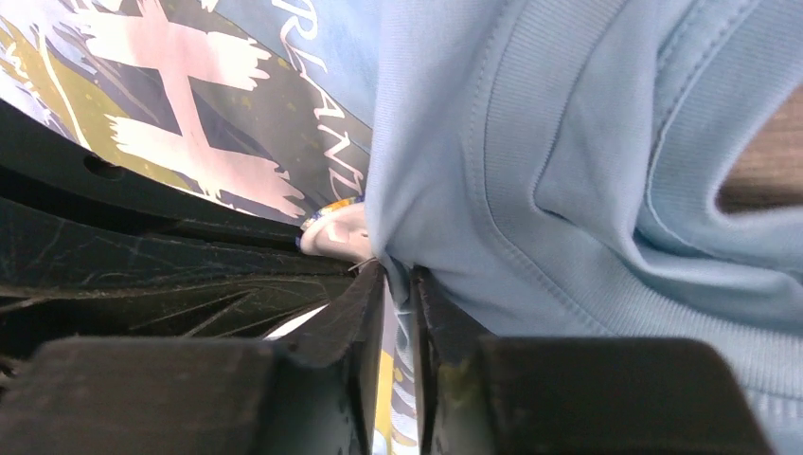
- Report fingertip-to-blue fabric near column 570, row 116 range.
- 8.1 centimeters.
